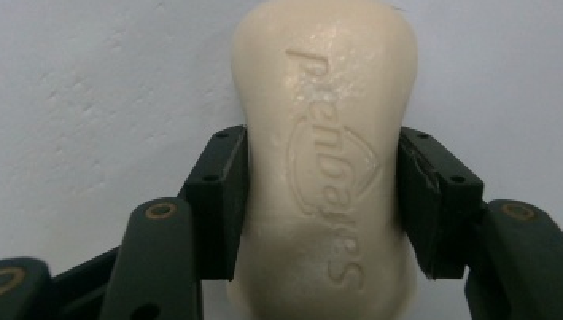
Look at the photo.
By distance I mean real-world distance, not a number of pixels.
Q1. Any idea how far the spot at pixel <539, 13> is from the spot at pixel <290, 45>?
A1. Approx. 9.5 centimetres.

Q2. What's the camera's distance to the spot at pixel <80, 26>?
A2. Approx. 11.6 centimetres.

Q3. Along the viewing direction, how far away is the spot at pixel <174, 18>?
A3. Approx. 11.6 centimetres.

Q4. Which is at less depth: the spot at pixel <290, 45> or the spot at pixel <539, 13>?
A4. The spot at pixel <290, 45>.

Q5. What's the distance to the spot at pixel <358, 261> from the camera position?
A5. Approx. 7.8 centimetres.

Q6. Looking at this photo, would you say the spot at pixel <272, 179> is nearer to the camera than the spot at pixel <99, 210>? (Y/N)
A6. Y.

